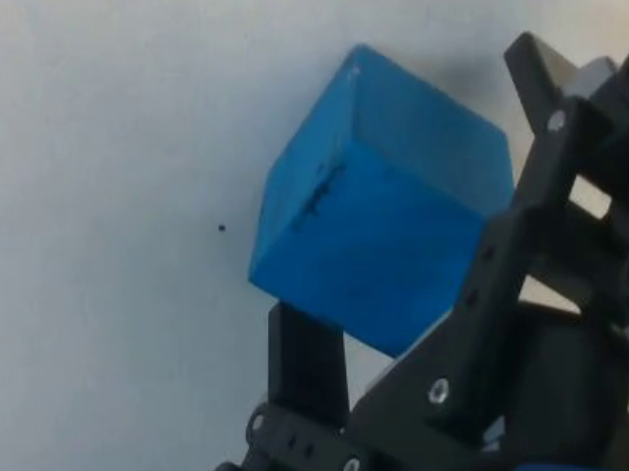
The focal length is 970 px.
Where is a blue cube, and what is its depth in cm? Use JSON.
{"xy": [382, 192], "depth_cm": 22.1}
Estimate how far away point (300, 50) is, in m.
0.256
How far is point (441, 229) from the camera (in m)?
0.227
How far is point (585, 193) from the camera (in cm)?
27.9
